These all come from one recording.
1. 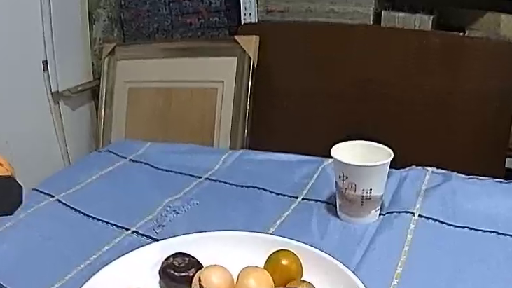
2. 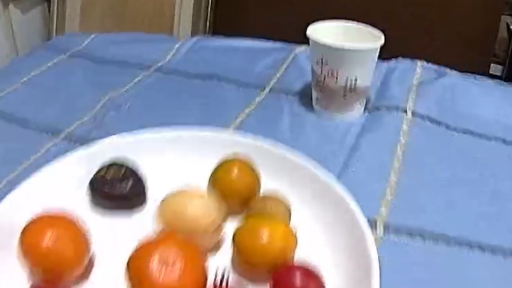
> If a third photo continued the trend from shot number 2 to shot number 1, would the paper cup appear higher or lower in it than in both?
lower
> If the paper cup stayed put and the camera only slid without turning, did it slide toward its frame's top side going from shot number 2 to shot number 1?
yes
